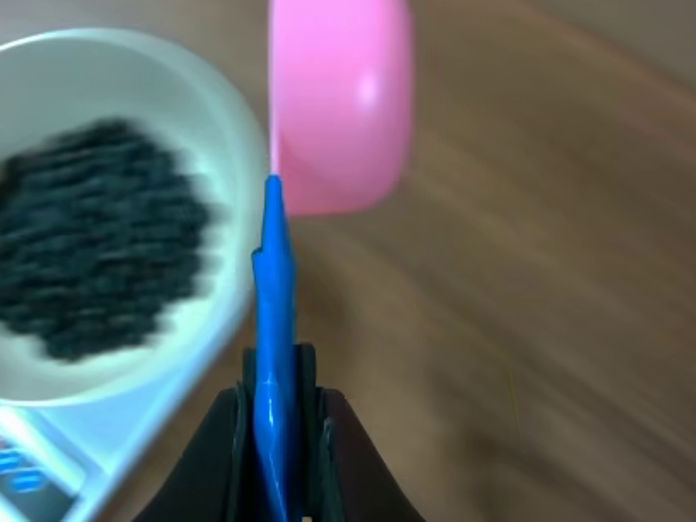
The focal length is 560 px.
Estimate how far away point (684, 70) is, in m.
0.38
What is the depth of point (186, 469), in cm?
6.6
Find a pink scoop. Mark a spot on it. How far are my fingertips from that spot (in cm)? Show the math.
Where the fingertips would meet: at (283, 416), depth ≈ 9.5 cm
Pink scoop: at (342, 16), depth ≈ 13.6 cm
Ahead = object depth - fingertip depth = 13.6 - 9.5 = 4.1 cm
Right of the fingertips ≈ 1.4 cm
Down from the fingertips ≈ -8.3 cm
Distance = sqrt(ahead^2 + right^2 + down^2) = sqrt(4.1^2 + 1.4^2 + (-8.3)^2) = 9.4 cm
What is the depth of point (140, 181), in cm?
28.6
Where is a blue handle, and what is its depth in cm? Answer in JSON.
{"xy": [273, 258], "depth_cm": 9.6}
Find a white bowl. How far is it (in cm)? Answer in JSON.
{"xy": [60, 79], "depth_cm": 27.6}
